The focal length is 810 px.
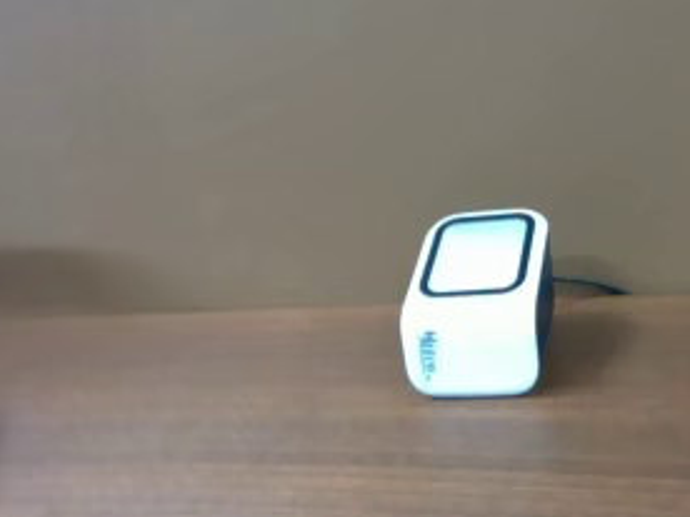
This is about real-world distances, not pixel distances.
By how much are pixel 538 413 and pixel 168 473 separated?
0.767 ft

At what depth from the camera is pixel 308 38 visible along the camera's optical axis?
0.651 m

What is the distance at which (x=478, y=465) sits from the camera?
44.8 cm

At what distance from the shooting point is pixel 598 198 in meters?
0.598

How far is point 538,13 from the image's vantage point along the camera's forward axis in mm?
569

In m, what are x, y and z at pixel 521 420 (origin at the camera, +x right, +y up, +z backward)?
(0.108, -0.099, -0.482)

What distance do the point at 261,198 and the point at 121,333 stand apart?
191 mm

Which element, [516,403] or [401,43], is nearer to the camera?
[516,403]

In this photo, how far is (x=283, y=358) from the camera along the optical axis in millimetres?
653

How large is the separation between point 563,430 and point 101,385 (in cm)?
38.8

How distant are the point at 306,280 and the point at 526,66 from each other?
275 mm

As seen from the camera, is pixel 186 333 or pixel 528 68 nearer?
pixel 528 68

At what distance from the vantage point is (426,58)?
618 mm

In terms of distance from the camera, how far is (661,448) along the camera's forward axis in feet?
1.370

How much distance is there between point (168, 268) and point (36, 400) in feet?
0.560

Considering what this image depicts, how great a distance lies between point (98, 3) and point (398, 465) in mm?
466

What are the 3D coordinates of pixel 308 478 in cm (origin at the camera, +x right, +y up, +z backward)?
(-2.0, -13.0, -48.2)

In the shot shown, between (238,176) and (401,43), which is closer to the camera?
(401,43)

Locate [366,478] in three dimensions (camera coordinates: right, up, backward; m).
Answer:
(0.013, -0.127, -0.466)

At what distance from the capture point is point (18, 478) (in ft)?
1.870

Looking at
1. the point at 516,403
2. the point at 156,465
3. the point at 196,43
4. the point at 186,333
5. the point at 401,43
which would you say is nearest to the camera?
the point at 516,403

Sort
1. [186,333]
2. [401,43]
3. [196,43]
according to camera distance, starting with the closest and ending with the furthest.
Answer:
1. [401,43]
2. [196,43]
3. [186,333]

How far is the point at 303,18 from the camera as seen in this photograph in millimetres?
648
